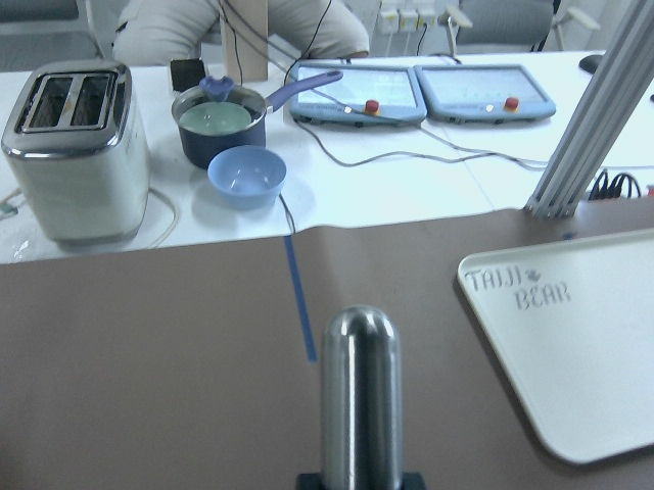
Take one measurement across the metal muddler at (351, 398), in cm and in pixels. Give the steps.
Physical span ≈ 2.2 cm
Edge pixels: (322, 398), (401, 398)
Apparent span = 401 - 322 = 79 px
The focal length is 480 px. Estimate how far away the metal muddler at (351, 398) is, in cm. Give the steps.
Depth = focal length * physical span / apparent span = 480 * 2.2 / 79 = 13.4 cm
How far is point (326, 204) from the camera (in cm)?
91.4
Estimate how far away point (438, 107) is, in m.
1.133
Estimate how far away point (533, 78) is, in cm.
129.5
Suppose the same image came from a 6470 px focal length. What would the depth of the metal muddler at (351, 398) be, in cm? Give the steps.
Depth = focal length * physical span / apparent span = 6470 * 2.2 / 79 = 180.2 cm
